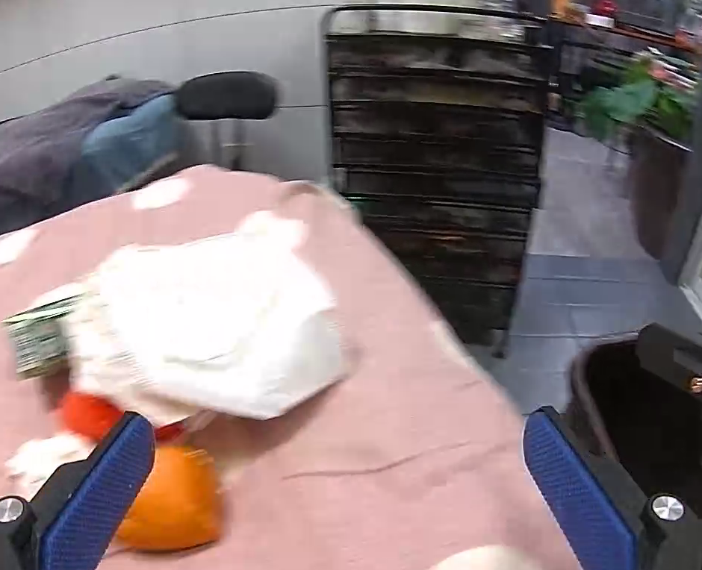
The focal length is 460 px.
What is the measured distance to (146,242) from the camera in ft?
1.270

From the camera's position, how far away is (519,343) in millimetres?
1266

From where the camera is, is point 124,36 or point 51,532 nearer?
point 51,532

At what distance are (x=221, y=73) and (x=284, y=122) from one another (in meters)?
0.250

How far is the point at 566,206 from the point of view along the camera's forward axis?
2271 mm

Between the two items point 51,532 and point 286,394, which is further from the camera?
point 286,394

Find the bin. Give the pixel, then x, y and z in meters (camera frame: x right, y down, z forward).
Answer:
(638, 417), at (0.420, 0.192, 0.553)

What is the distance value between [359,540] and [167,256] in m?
0.181

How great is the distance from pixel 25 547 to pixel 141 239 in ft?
1.220

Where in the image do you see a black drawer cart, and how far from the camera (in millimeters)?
(429, 171), 994 millimeters

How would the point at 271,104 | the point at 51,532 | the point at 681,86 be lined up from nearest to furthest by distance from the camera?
the point at 51,532 < the point at 271,104 < the point at 681,86

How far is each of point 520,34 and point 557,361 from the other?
867 millimetres

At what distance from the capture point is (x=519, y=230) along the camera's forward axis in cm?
103.0

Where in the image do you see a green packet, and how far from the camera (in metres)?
(37, 335), 0.252 metres

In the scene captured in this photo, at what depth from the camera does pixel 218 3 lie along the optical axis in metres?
1.077

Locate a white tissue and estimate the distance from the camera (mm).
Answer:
[41,462], 213 mm

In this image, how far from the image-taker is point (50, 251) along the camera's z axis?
0.400 meters

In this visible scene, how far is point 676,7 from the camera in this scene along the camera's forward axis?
9.713 feet

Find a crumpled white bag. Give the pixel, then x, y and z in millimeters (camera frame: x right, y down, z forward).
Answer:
[220, 335], at (-68, 26, 233)

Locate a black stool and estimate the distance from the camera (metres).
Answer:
[228, 96], 1.096 metres

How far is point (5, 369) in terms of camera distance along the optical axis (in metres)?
0.280

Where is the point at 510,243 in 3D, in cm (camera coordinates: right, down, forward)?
(38.3, -9.9, 105.3)

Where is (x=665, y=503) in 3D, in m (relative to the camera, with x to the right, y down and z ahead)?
(0.059, 0.041, 0.063)
